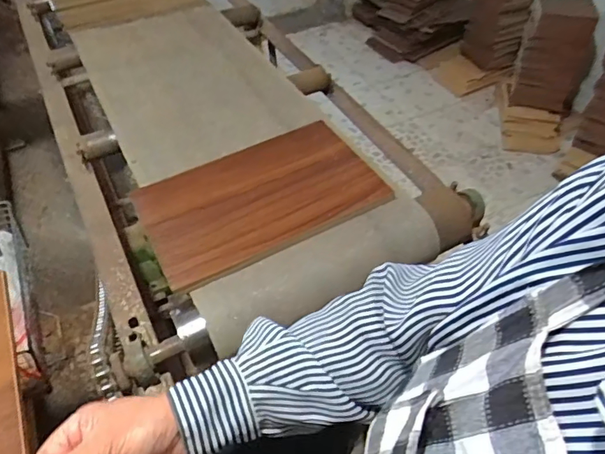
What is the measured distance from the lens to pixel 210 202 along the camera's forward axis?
0.853 metres

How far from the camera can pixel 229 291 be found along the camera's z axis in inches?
28.75

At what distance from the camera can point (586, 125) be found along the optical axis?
2002 millimetres

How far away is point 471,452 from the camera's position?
278 millimetres

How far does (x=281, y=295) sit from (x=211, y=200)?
0.222 meters

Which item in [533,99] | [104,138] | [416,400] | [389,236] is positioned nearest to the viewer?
[416,400]

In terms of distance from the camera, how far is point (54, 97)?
132.4 cm

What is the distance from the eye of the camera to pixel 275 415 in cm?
41.1

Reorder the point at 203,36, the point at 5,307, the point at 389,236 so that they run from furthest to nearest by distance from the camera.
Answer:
1. the point at 203,36
2. the point at 389,236
3. the point at 5,307

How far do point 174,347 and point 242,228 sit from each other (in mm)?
209

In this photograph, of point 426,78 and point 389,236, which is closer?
point 389,236

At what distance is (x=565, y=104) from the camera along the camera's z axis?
85.77 inches

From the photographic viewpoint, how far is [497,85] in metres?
2.548

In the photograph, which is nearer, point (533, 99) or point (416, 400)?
point (416, 400)

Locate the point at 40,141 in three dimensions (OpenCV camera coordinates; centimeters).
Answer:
(-118.6, -38.8, 224.6)

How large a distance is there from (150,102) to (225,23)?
479 millimetres

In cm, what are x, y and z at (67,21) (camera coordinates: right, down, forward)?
(-68.9, -60.1, 145.4)

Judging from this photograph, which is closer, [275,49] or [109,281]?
[109,281]

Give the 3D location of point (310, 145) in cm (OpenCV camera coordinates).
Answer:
(1.4, -15.4, 94.0)

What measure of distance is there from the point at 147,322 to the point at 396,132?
1.920 meters

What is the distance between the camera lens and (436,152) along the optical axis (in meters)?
2.262

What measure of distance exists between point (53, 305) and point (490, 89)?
2242 millimetres

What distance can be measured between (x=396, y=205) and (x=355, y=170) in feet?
0.323
